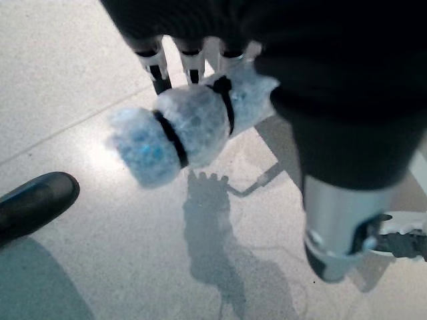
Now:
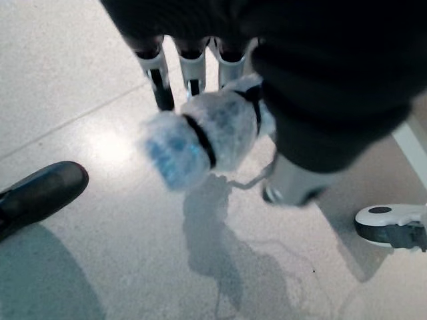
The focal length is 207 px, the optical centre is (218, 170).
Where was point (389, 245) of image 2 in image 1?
[391, 254]
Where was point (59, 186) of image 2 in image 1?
[48, 197]
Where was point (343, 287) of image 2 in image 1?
[344, 297]
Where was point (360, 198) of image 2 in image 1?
hidden
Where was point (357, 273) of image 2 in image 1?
[359, 283]
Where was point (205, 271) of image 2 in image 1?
[201, 283]
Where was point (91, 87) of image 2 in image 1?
[83, 95]
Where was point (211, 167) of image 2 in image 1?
moved
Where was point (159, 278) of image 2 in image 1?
[152, 292]
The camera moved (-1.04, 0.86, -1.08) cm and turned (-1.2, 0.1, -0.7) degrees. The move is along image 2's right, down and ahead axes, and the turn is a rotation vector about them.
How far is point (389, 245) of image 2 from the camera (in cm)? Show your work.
Match in image 1: (391, 254)
Lens distortion: small
Corrected for the turn = (391, 254) rotated by (1.2, -0.1, 0.7) degrees = (388, 251)
Disparity in y = 251 - 245 = 6 px, too small to triangulate
Depth by eye ≈ 42.3 cm
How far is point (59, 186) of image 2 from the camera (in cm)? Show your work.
Match in image 1: (48, 197)
Lens distortion: small
Corrected for the turn = (48, 197) rotated by (1.2, -0.1, 0.7) degrees = (48, 191)
Disparity in x = 48 - 59 = -11 px
Pixels from centre = 48 - 218 = -170 px
Depth = (focal length × move right - pixels from centre × move ahead) / disparity = (207 × (-1.04) - (-170) × (-1.08)) / (-11) = (-215.28 - 183.6) / (-11) = -398.88 / (-11) = 36.3 cm
